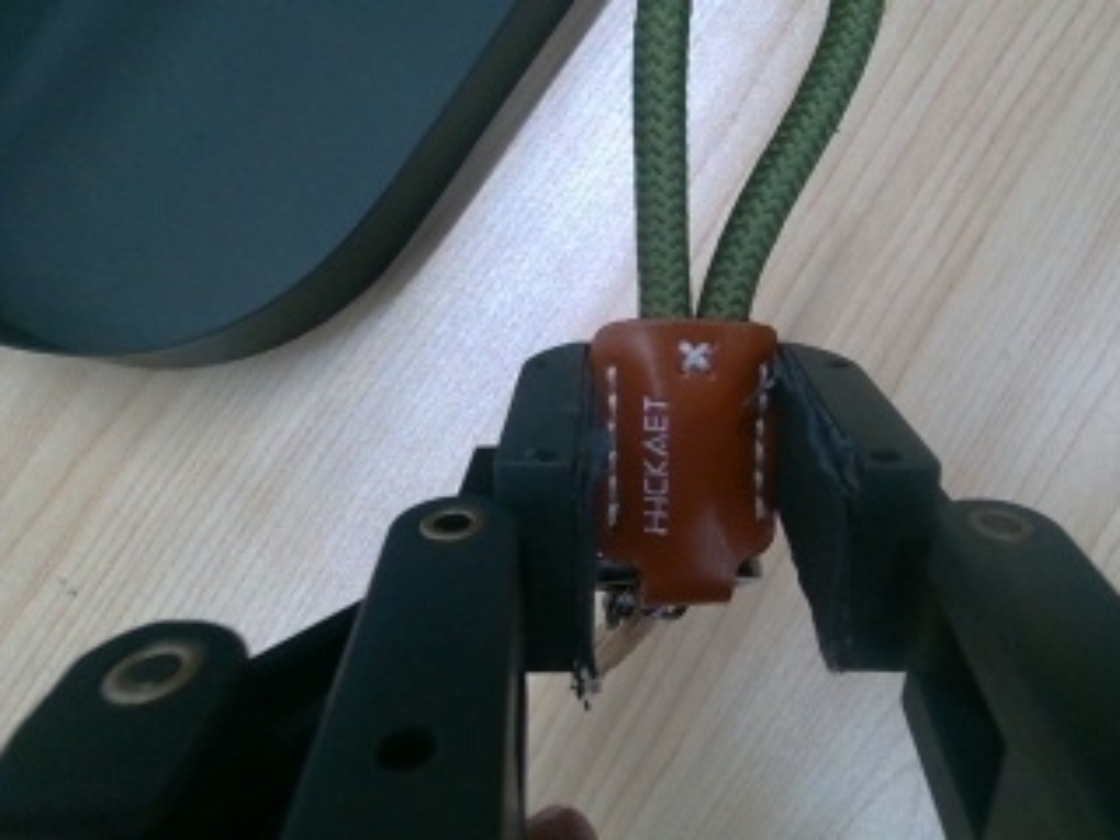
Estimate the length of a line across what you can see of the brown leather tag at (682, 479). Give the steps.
Physical size ≈ 3.6 cm
Edges: (682, 320), (682, 603)
Size in the image = 603 - 320 = 283 px
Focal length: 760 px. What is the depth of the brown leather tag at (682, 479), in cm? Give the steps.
Distance = focal length * physical size / size in the image = 760 * 3.6 / 283 = 9.7 cm
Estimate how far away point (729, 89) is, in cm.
20.5
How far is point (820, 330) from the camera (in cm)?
20.2
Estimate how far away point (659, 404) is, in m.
0.095
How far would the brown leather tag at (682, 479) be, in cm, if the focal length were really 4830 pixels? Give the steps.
Distance = focal length * physical size / size in the image = 4830 * 3.6 / 283 = 61.4 cm
